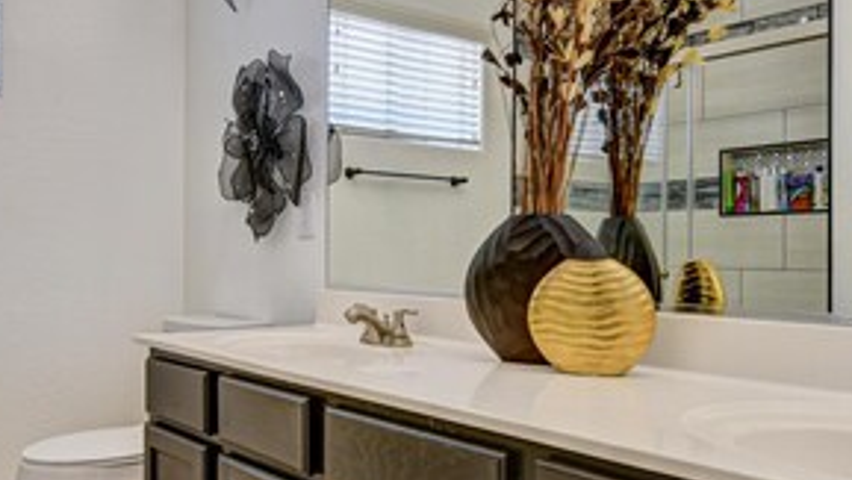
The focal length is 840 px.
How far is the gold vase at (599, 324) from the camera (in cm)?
136.2
